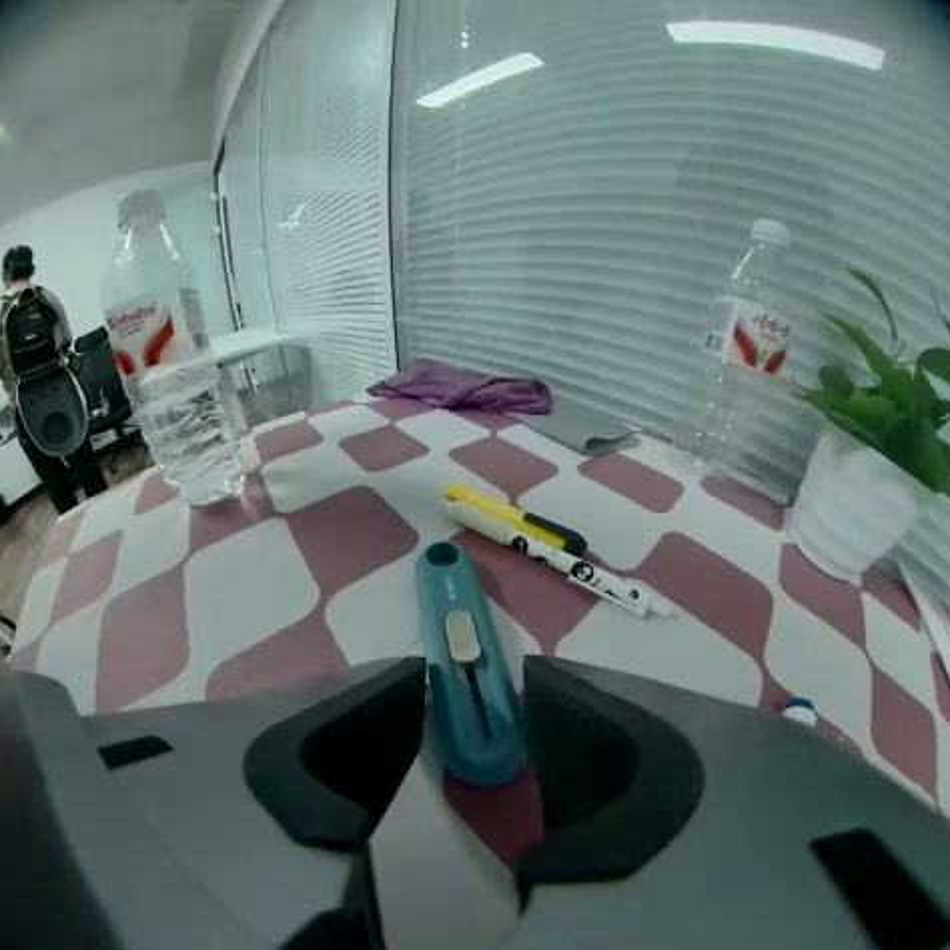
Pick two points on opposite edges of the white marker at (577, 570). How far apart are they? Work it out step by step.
Actual size ≈ 14.4 cm
Endpoints: (443, 506), (667, 614)
Size in pixels = √((667 - 443)² + (614 - 506)²) = 249 px
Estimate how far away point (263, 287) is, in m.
1.156
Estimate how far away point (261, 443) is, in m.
0.275
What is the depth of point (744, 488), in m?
0.241
